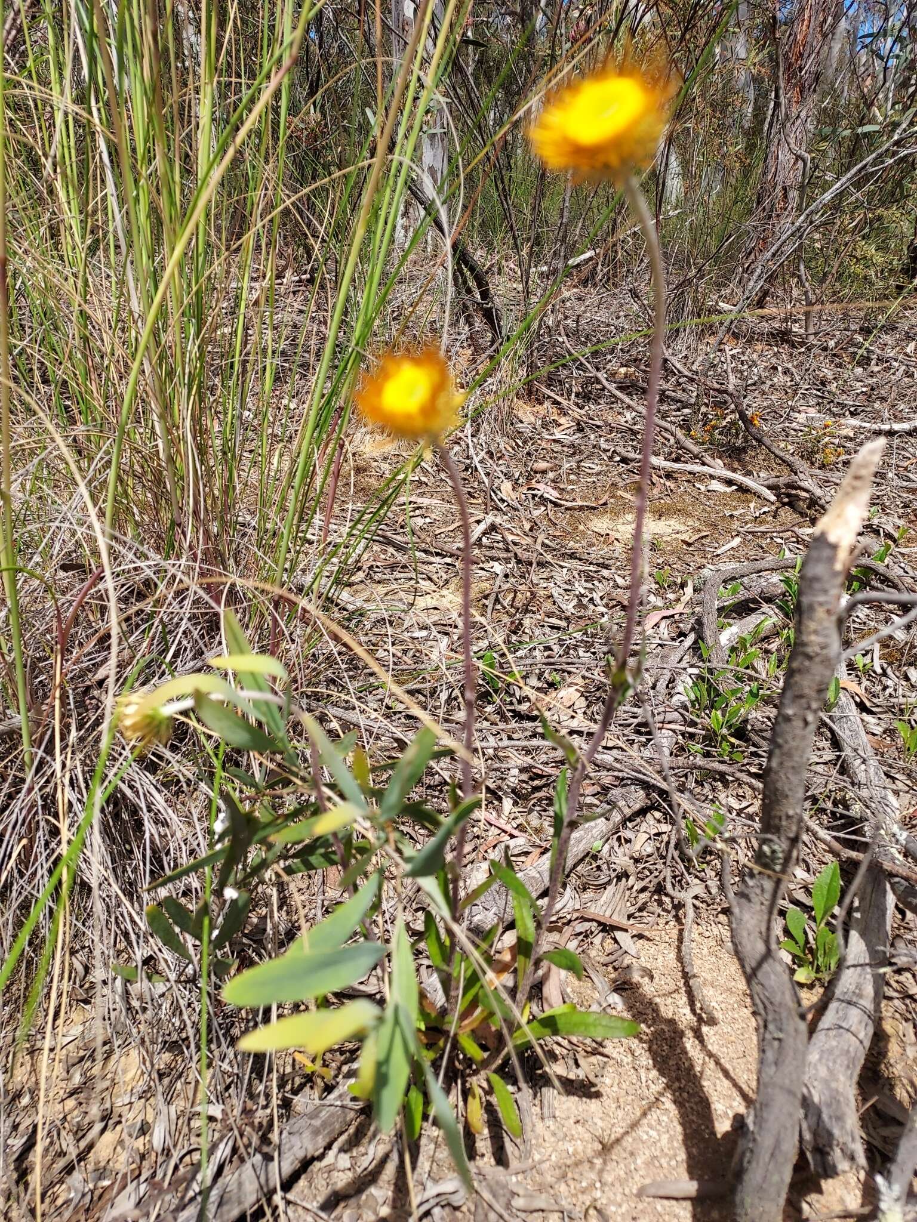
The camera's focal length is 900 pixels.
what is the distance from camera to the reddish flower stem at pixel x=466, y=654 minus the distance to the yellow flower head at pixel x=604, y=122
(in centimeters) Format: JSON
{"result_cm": 6.4}
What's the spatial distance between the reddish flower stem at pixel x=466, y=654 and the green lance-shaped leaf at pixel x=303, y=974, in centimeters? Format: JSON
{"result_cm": 10.4}
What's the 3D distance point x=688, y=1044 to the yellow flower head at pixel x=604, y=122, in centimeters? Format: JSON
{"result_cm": 38.3}
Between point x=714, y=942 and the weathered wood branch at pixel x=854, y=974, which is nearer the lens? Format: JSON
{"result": "weathered wood branch at pixel x=854, y=974"}
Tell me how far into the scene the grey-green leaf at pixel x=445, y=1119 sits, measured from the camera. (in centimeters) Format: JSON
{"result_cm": 24.3}
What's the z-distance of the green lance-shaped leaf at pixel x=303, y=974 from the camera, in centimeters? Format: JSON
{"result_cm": 23.7}
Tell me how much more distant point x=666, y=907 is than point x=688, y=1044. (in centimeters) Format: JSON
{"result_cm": 7.5}
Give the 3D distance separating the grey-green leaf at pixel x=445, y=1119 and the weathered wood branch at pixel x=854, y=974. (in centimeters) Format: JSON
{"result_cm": 24.5}
